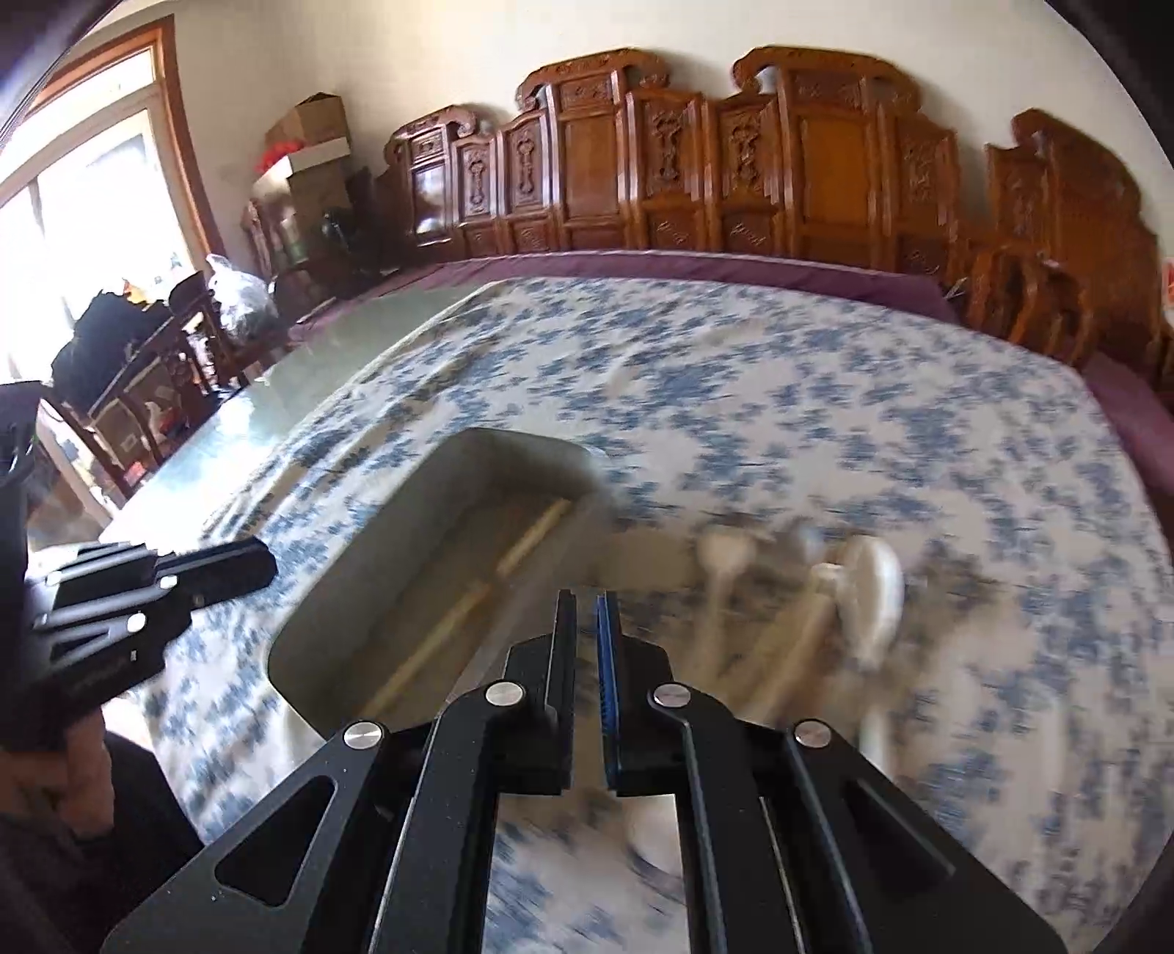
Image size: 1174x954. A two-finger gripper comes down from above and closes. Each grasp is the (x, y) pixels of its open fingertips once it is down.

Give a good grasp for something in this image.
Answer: [[685, 580], [763, 576]]

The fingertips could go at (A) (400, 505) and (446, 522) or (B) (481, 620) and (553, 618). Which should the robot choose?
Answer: A

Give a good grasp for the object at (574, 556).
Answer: [[488, 603], [546, 636]]

